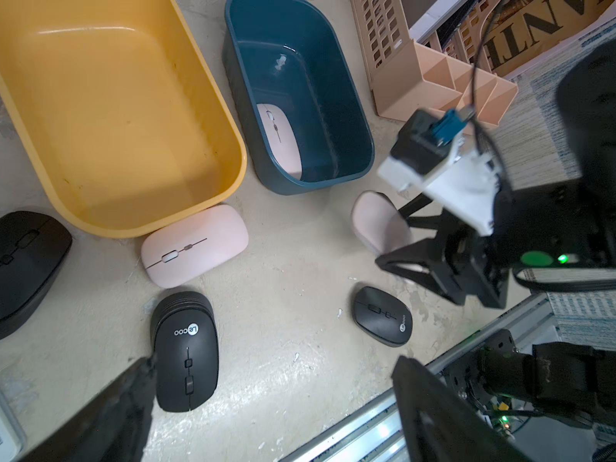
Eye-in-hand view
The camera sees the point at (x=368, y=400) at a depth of 34.5 cm.
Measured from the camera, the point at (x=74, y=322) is 20.5 cm away.
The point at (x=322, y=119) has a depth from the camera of 40.3 cm.
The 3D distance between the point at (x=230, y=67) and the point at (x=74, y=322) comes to 30.0 cm.
